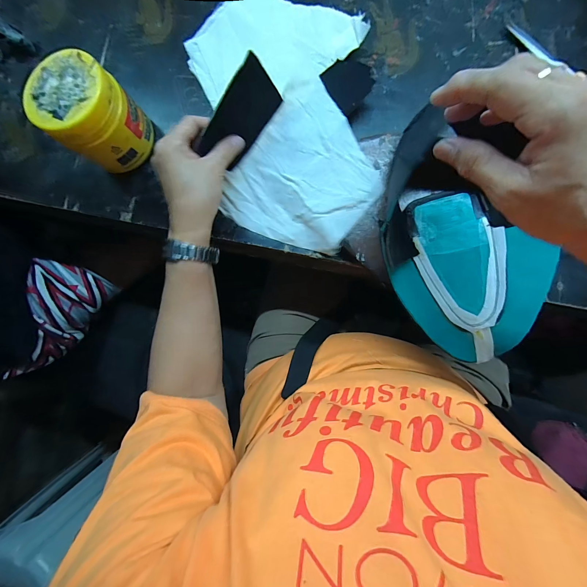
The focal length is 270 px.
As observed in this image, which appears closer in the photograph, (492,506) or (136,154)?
(492,506)

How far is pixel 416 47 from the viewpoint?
1.135 feet

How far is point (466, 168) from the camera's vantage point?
18.7cm

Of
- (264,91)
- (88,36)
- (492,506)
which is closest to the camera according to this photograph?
(492,506)

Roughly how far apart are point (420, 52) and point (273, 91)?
7.94 inches

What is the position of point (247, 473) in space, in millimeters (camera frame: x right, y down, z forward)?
(-34, 132, 201)

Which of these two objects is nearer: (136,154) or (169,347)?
(169,347)

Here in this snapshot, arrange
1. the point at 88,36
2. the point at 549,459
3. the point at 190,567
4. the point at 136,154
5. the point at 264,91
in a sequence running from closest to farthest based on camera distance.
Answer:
the point at 190,567 < the point at 264,91 < the point at 136,154 < the point at 88,36 < the point at 549,459

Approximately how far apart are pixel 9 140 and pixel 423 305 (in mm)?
589

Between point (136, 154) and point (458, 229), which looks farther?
point (136, 154)

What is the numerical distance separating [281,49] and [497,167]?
324 millimetres

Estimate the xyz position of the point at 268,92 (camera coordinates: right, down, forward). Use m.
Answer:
(-0.028, -0.222, 0.303)

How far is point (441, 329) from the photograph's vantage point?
29.8cm

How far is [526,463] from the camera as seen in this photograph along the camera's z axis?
20.3 cm

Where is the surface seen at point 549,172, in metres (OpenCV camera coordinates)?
(0.144, -0.068, 0.154)

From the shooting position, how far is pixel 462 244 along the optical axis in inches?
12.04

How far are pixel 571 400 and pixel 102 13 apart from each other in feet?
4.18

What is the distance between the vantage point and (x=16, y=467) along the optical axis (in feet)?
3.64

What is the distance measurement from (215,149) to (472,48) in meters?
0.35

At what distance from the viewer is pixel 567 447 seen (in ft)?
1.53

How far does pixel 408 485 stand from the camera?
0.614ft

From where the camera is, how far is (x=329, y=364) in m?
0.35

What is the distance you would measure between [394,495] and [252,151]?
0.36 m
